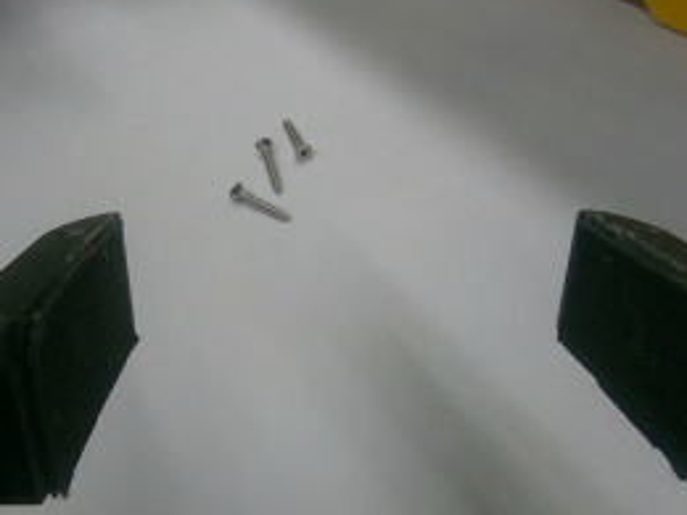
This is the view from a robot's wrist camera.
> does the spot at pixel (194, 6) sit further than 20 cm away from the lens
Yes.
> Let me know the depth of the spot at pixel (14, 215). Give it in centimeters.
Estimated at 22.9 cm.
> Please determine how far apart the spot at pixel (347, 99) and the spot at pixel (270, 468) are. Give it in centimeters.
The distance is about 14.4 cm.
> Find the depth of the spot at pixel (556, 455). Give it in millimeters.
Its depth is about 143 mm.
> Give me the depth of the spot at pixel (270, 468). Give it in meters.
I'd estimate 0.153 m.
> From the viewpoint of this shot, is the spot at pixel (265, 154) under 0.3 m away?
Yes.
